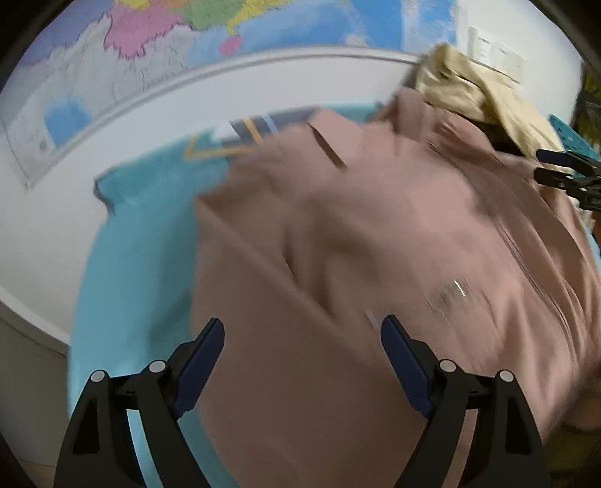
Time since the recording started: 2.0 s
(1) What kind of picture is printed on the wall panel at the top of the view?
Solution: A colourful map
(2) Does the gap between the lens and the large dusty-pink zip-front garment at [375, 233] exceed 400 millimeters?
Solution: Nope.
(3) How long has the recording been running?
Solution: 2.0 s
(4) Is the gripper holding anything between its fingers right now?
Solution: No, nothing is gripped
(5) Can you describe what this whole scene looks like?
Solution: A large dusty-pink garment is spread over a teal surface, with a cream-coloured cloth bunched up near the top right. Behind it is a white wall with a colourful map and some switches or sockets. Black gripper fingers with dark blue tips reach in from the bottom, and part of another dark gripper shows at the right edge.
